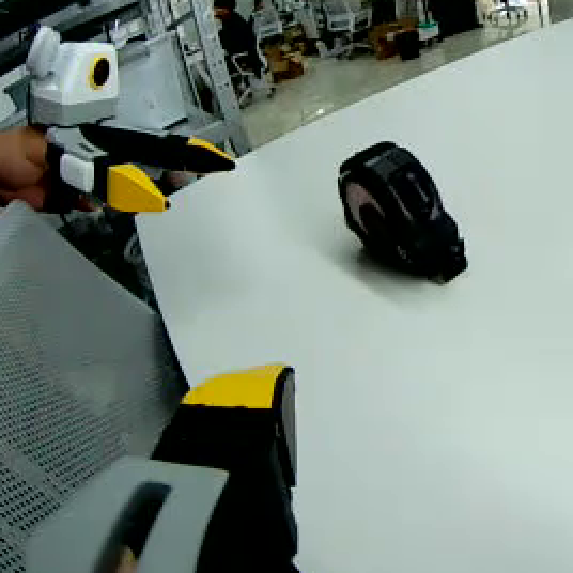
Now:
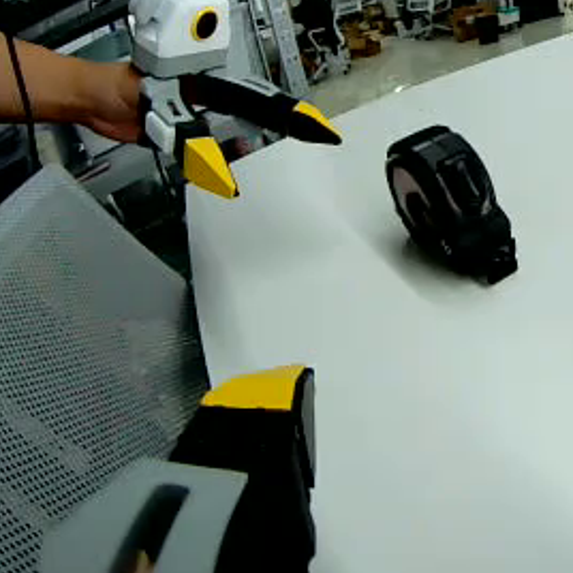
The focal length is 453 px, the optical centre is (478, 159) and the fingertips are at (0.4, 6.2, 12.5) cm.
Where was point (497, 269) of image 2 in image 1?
[449, 269]
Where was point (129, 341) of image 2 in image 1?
[111, 368]
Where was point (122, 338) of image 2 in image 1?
[105, 366]
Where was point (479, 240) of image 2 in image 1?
[431, 243]
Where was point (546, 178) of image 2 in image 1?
[489, 183]
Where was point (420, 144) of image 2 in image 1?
[371, 159]
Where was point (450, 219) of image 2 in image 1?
[404, 225]
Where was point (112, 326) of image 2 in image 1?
[94, 354]
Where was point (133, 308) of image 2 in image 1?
[110, 337]
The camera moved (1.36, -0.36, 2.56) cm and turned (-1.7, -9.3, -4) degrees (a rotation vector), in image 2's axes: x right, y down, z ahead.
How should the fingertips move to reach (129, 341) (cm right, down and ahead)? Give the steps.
Same point in image 1: (111, 368)
Lens distortion: too large to triangulate
Depth by eye ≈ 20.6 cm
Right of the camera ≈ -22.1 cm
Down from the camera ≈ 11.5 cm
From the fingertips = (right, down, depth) - fingertips = (-22.1, 11.5, 20.6) - (0.4, 6.2, 12.5) = (-22.5, 5.3, 8.1) cm
Would closing now pinch that exact spot? no
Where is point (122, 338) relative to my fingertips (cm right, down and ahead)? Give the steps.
Same point in image 1: (105, 366)
Lens distortion: too large to triangulate
Depth by eye ≈ 20.0 cm
Right of the camera ≈ -22.1 cm
Down from the camera ≈ 11.2 cm
From the fingertips = (right, down, depth) - fingertips = (-22.1, 11.2, 20.0) - (0.4, 6.2, 12.5) = (-22.5, 5.0, 7.5) cm
Would closing now pinch that exact spot? no
